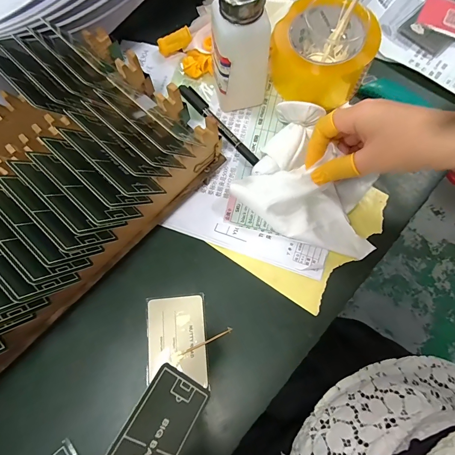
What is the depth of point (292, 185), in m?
0.29
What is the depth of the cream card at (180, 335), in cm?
28.9
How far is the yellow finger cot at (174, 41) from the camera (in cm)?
37.3
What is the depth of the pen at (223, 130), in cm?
34.9
